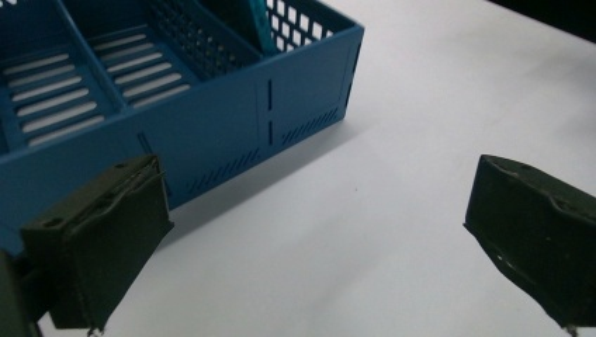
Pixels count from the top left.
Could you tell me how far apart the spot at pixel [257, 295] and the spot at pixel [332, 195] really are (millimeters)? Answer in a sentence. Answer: Measured in 3D, the distance from the spot at pixel [257, 295] to the spot at pixel [332, 195] is 90 millimeters.
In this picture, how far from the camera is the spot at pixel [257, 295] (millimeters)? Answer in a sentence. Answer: The depth at the spot at pixel [257, 295] is 185 millimeters.
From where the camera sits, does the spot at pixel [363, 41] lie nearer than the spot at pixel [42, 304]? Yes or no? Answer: No.
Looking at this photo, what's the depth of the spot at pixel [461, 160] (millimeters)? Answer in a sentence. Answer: The spot at pixel [461, 160] has a depth from the camera of 262 millimeters.
